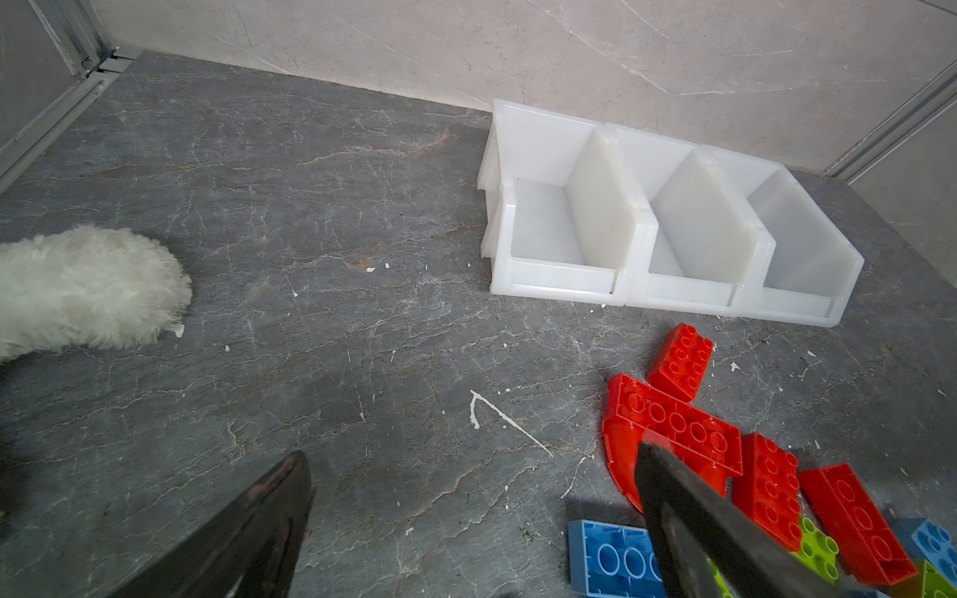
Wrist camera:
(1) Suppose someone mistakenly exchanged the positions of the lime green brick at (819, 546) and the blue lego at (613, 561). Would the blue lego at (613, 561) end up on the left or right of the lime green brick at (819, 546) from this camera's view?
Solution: right
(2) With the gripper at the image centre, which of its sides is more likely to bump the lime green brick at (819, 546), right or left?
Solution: right
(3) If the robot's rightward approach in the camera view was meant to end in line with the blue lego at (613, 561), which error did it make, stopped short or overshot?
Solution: stopped short
